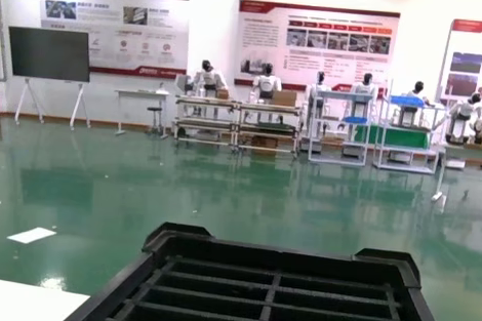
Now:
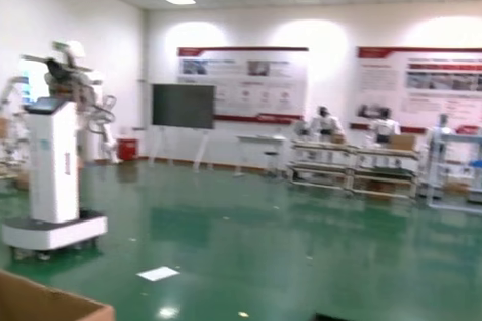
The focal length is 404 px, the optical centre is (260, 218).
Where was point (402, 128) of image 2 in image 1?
[284, 85]
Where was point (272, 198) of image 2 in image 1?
[158, 156]
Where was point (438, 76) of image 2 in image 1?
[315, 34]
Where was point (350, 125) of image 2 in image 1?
[234, 81]
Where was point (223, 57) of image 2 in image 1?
[94, 1]
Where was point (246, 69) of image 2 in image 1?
[122, 16]
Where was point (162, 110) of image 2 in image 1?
[25, 58]
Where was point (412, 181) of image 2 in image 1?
[294, 136]
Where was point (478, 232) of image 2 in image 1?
[352, 182]
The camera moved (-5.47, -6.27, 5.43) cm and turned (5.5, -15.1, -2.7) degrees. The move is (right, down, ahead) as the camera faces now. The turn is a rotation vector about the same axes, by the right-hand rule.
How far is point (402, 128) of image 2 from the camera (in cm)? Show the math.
In image 1: (284, 85)
Lens distortion: small
With the camera's turn undone = (284, 85) rotated by (-5.5, 15.1, 2.7) degrees = (399, 125)
Disparity in x = 399 - 402 = -3 px, too small to triangulate
Depth by eye ~ 631.1 cm
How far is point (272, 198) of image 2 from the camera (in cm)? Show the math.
In image 1: (158, 156)
Lens distortion: small
With the camera's turn undone = (158, 156) rotated by (-5.5, 15.1, 2.7) degrees = (269, 195)
Disparity in x = 269 - 272 = -3 px, too small to triangulate
Depth by eye ~ 553.4 cm
